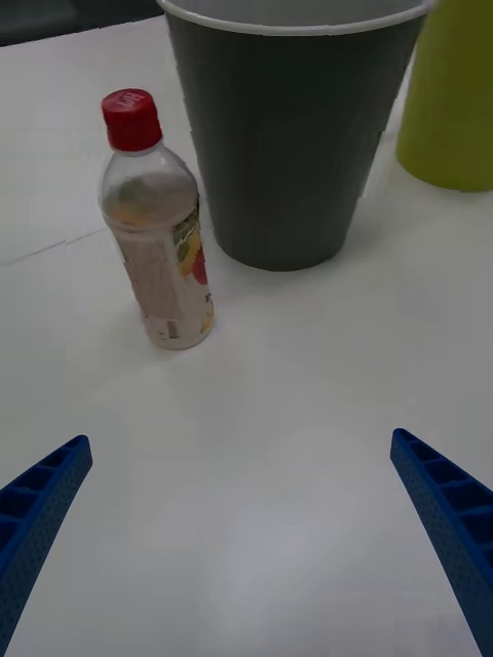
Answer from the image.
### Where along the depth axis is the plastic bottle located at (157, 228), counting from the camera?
Approx. 0.261 m

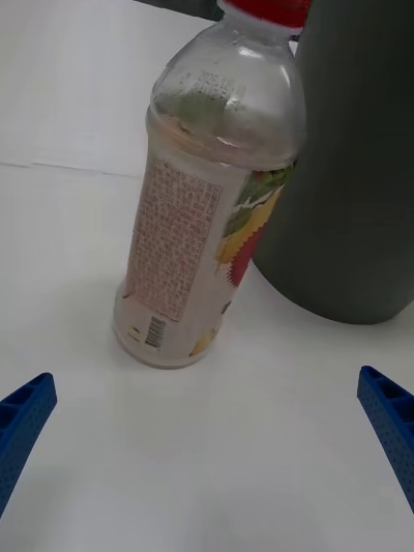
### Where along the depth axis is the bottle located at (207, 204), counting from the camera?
Approx. 0.163 m

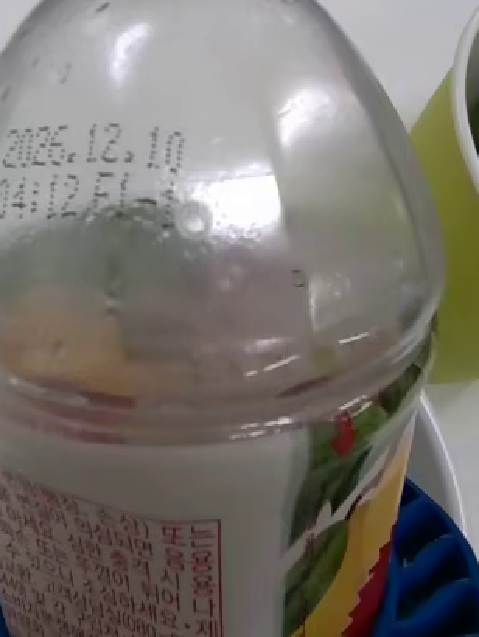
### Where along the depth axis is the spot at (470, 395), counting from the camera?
Approx. 0.479 m

